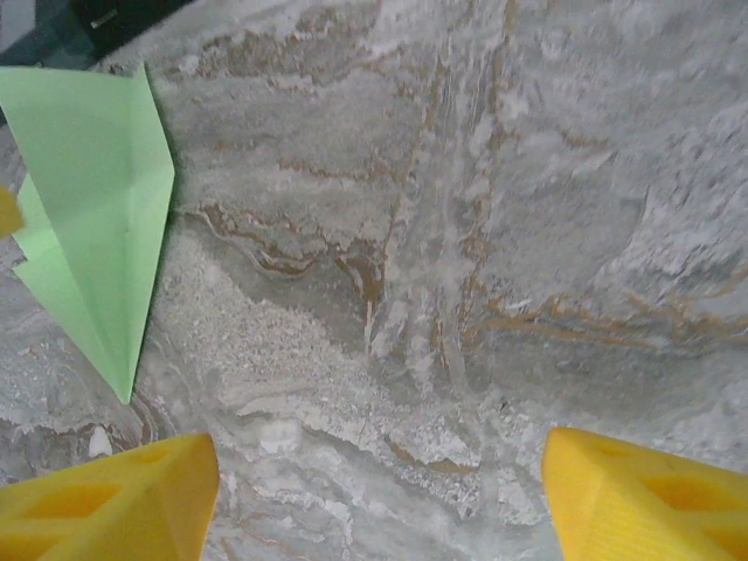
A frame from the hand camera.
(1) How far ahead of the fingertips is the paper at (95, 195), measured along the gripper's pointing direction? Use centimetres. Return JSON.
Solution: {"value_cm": 20.6}
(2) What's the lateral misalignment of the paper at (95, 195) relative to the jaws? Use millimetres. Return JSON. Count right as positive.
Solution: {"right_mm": -173}
